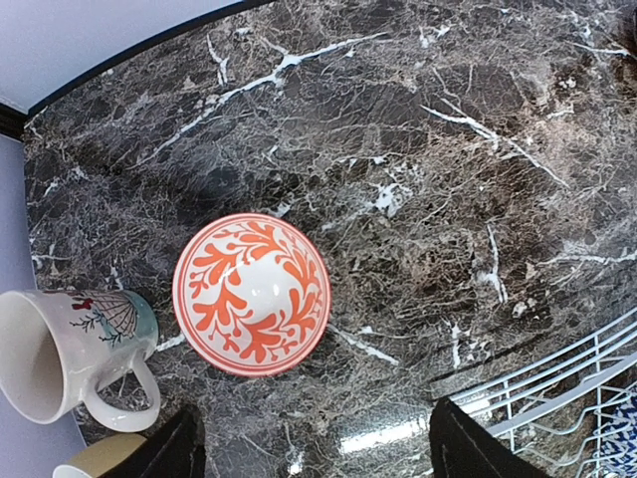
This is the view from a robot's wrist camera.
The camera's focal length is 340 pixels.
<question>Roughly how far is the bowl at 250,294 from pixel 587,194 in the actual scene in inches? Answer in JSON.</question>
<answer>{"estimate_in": 13.5}</answer>
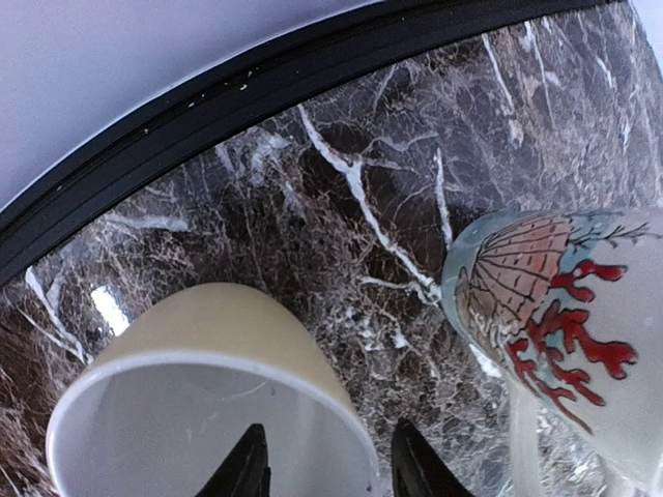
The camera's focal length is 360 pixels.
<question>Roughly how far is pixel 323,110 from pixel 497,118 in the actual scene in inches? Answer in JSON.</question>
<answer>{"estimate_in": 3.9}</answer>
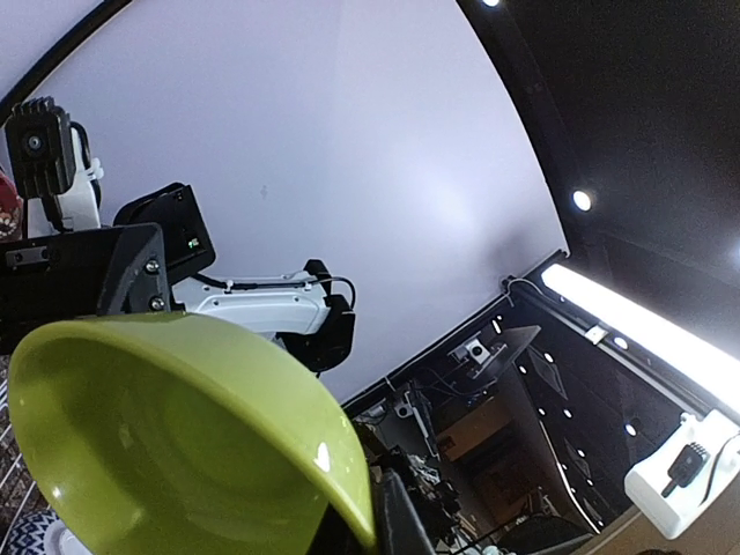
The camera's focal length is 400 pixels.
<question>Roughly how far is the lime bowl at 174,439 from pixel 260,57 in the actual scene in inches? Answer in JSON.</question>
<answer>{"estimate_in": 28.2}</answer>
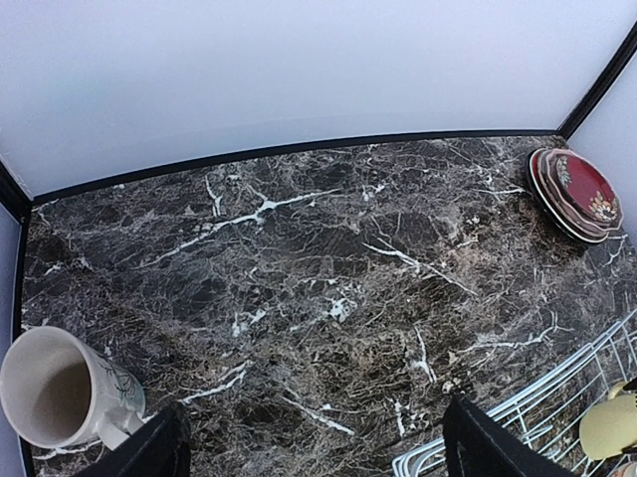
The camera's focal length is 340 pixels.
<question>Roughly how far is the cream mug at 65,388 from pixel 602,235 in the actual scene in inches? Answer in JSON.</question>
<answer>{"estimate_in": 31.1}</answer>
